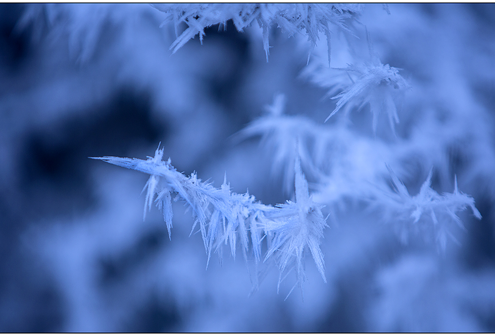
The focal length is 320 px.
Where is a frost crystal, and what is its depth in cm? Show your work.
Location: (425, 209)
Edges: (376, 200), (480, 218)
Size in pixels = √((480 − 376)² + (218 − 200)²) = 106 px
Real size ≈ 3.2 cm
Depth = focal length × real size ÷ size in pixels = 320 × 3.2 ÷ 106 = 9.7 cm
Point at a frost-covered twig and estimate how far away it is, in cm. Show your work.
Location: (238, 214)
Edges: (95, 158), (319, 245)
Size in pixels = √((319 − 95)² + (245 − 158)²) = 240 px
Real size ≈ 6.1 cm
Depth = focal length × real size ÷ size in pixels = 320 × 6.1 ÷ 240 = 8.1 cm
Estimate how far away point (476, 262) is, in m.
0.106
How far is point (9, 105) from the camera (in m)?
0.105
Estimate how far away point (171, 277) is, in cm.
10.4
